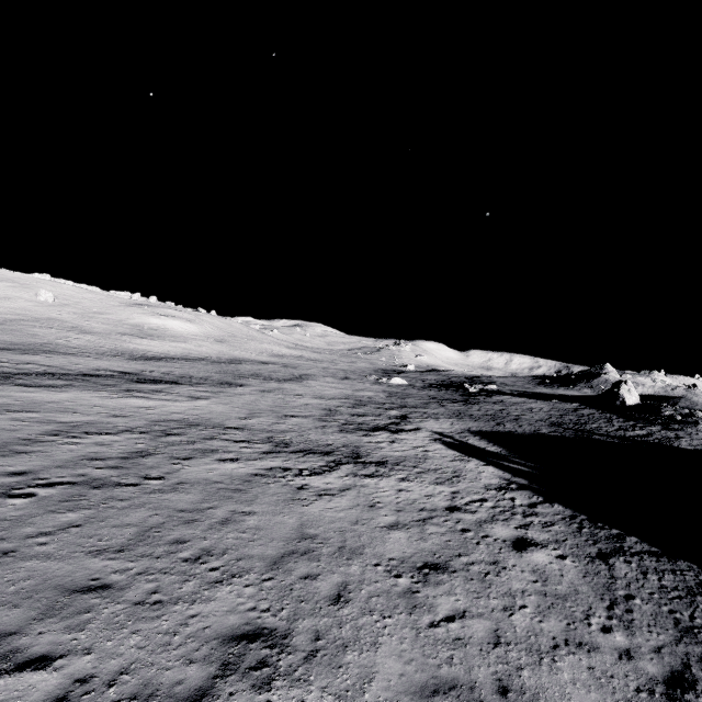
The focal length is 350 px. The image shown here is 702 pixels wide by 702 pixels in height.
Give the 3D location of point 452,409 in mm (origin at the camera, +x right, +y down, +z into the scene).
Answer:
(12511, 7236, 43281)

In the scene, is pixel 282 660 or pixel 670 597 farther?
pixel 670 597

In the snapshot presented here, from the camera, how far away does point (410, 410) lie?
4000cm

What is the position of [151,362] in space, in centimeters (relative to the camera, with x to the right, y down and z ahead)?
(-2563, 148, 4519)

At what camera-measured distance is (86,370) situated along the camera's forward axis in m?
33.6

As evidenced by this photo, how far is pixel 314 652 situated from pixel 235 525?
210 inches

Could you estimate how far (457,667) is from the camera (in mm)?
7844

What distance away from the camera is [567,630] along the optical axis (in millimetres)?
9461

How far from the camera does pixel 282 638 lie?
786cm

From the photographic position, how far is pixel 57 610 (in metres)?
7.64

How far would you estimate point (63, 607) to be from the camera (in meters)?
7.75

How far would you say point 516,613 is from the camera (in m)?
9.80

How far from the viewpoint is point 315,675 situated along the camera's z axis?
7145mm

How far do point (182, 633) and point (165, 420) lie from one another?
16718mm

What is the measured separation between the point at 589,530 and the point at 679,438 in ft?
86.7

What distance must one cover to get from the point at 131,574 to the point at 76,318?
76094mm

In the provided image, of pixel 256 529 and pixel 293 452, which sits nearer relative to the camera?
pixel 256 529

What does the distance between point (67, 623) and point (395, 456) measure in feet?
57.5

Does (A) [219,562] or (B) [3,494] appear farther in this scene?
(B) [3,494]

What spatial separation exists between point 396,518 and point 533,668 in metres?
6.70

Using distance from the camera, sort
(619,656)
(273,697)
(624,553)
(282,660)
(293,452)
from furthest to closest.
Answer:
(293,452) > (624,553) > (619,656) > (282,660) > (273,697)

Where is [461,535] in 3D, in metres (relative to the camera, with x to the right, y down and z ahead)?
(4.29, 7.19, 13.65)

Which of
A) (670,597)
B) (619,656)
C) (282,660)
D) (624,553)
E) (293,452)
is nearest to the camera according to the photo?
(282,660)
